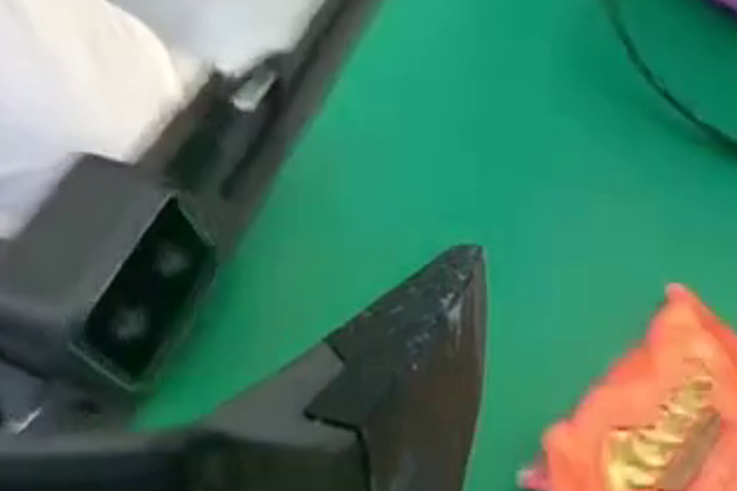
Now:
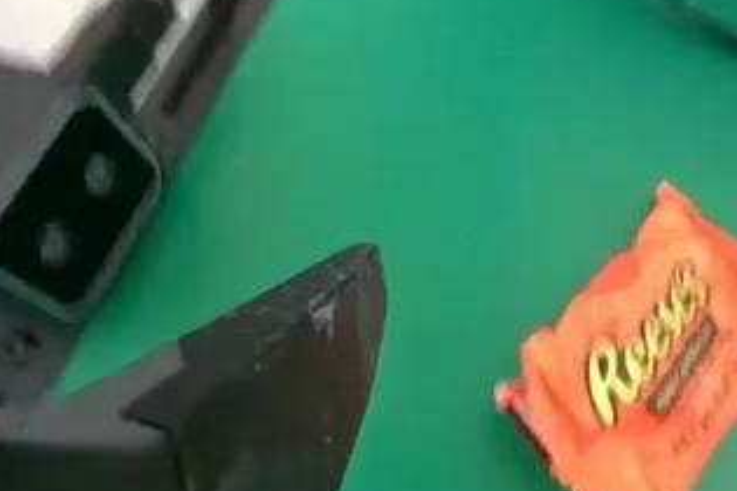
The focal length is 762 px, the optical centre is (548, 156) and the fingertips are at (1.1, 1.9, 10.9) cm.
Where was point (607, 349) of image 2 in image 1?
[622, 437]
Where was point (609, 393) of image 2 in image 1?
[625, 478]
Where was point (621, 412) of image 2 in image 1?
out of view
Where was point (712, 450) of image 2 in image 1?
out of view
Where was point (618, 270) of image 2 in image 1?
[633, 363]
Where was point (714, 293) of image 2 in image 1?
[721, 387]
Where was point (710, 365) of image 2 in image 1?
[718, 454]
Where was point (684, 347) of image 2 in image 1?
[695, 436]
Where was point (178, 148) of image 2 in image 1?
[232, 232]
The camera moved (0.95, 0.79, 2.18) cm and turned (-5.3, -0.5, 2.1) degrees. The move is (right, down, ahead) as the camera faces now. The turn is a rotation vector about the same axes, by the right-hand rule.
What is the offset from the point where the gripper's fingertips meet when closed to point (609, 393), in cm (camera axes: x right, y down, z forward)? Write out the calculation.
Same point in image 1: (625, 478)
Lens distortion: small
Without the rotation = (625, 478) rotated by (5.3, 0.5, -2.1) degrees = (639, 395)
Parallax in x = 639 - 609 = 30 px
Pixels from centre = 639 - 548 = 91 px
Depth = (focal length * move right - pixels from centre * move ahead) / parallax = (762 * 0.95 - 91 * 2.18) / 30 = (723.9 - 198.38) / 30 = 525.52 / 30 = 17.5 cm
Right of the camera = (x - centre x) * depth / focal length = (609 - 548) * 17.5 / 762 = 1.4 cm
Down from the camera = (y - centre y) * depth / focal length = (393 - 156) * 17.5 / 762 = 5.4 cm
From the fingertips = (right, down, depth) - fingertips = (1.4, 5.4, 17.5) - (1.1, 1.9, 10.9) = (0.3, 3.5, 6.6) cm
Between the fingers? no
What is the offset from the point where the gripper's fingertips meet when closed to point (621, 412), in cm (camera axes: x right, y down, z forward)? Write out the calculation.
Same point in image 1: out of view, so can't triangulate
Depth by eye ~ 17.3 cm
Right of the camera = (x - centre x) * depth / focal length = (621 - 548) * 17.3 / 762 = 1.7 cm
Down from the camera = (y - centre y) * depth / focal length = (412 - 156) * 17.3 / 762 = 5.8 cm
From the fingertips = (right, down, depth) - fingertips = (1.7, 5.8, 17.3) - (1.1, 1.9, 10.9) = (0.6, 3.9, 6.4) cm
Between the fingers? no
